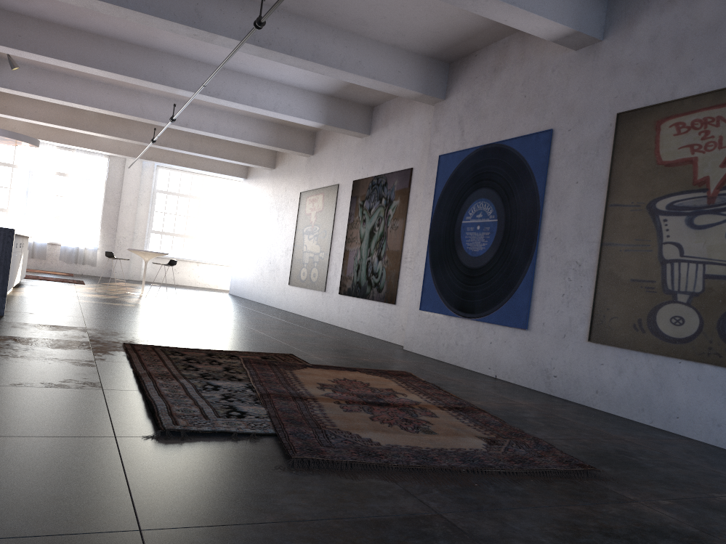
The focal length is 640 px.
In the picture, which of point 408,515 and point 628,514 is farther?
point 628,514

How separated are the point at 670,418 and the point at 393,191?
626cm

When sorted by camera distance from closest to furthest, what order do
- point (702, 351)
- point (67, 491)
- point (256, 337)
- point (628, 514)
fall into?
1. point (67, 491)
2. point (628, 514)
3. point (702, 351)
4. point (256, 337)

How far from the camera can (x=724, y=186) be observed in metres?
4.76

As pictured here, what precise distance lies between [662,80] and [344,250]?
7192 millimetres

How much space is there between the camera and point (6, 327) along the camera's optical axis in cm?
629

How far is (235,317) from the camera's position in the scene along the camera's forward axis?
11.0 metres

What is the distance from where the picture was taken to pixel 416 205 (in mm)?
9635

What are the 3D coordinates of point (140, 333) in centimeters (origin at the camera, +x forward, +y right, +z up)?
(710, -242, -67)

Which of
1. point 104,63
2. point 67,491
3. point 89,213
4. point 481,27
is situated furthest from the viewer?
point 89,213

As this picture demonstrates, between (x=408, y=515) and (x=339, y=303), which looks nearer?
(x=408, y=515)

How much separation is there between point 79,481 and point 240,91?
897 centimetres

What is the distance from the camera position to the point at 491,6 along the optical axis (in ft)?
19.0

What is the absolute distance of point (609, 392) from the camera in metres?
5.53

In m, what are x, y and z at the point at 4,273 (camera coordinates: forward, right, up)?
(7.22, -3.92, -0.02)

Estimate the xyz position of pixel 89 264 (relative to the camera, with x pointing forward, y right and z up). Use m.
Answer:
(20.03, -8.35, 0.22)

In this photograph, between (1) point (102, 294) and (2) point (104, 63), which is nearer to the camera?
(2) point (104, 63)

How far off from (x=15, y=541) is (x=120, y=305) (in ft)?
29.8

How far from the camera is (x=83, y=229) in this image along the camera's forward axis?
20.0 m

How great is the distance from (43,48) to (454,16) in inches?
233

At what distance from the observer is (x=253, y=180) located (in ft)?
61.2

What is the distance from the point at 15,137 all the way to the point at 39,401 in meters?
10.2

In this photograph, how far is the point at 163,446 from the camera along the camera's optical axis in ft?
9.78
